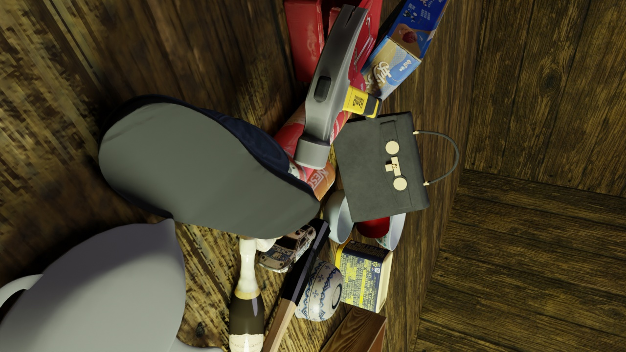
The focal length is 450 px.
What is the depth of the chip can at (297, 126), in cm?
63.1
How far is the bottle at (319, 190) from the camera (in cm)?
62.3
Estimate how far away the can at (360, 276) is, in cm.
97.1
